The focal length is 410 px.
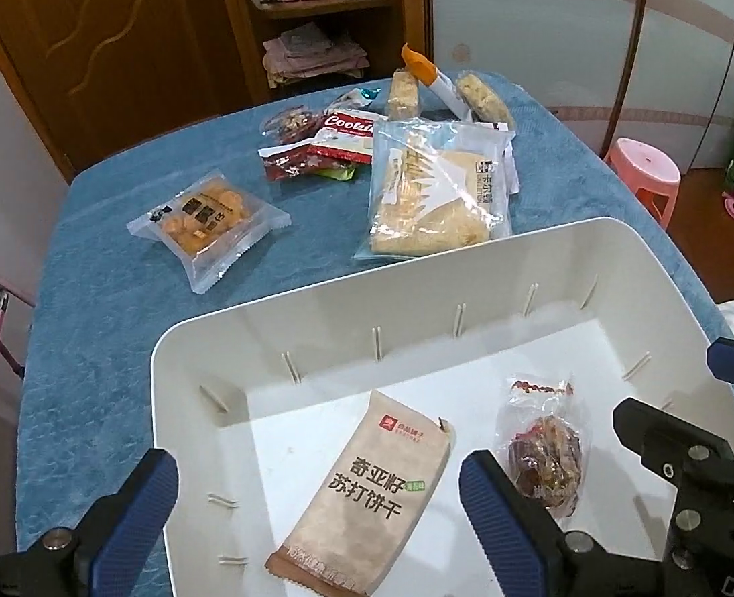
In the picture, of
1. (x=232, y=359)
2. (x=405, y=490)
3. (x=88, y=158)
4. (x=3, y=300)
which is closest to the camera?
(x=405, y=490)

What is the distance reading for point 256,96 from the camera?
142.9 cm

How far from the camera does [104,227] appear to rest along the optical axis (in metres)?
0.395

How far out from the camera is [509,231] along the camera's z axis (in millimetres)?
322

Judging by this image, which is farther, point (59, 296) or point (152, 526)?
point (59, 296)

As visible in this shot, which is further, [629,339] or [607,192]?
[607,192]

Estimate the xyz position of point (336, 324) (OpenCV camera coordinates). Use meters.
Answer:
(-0.018, 0.015, 0.247)

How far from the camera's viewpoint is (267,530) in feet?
0.710

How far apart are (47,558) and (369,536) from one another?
18.6 centimetres

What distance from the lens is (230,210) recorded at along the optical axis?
1.095 feet

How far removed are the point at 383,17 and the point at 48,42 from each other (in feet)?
3.772

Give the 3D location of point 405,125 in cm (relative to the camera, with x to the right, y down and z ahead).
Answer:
(3.8, -15.9, 35.7)

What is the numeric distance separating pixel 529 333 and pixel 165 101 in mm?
1561

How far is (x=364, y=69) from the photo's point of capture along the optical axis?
1.126m

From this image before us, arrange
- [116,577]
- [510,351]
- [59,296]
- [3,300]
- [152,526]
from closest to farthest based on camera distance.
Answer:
[116,577]
[152,526]
[510,351]
[59,296]
[3,300]

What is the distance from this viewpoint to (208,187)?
0.357 metres

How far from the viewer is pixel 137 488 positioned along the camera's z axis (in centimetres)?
7.8

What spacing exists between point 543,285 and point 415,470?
156mm

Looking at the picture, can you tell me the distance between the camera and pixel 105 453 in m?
0.245

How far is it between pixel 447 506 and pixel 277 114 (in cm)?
48.5

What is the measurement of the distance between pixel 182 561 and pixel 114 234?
0.366m

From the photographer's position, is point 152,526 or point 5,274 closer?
point 152,526

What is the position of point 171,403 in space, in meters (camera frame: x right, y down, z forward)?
(-0.103, 0.055, 0.196)
